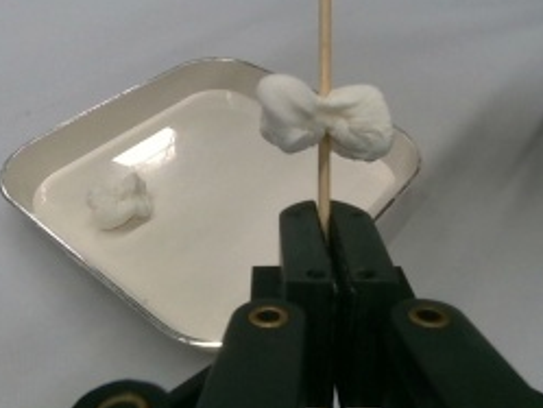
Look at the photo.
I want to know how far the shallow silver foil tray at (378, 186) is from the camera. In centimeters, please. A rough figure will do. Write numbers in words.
twenty-three centimetres
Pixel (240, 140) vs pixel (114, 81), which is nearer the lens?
pixel (240, 140)
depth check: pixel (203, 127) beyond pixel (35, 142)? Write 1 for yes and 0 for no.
1
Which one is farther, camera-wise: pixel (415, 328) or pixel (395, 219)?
pixel (395, 219)
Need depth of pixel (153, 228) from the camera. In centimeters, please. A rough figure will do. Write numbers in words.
twenty-one centimetres
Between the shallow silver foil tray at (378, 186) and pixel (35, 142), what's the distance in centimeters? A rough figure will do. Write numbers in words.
sixteen centimetres
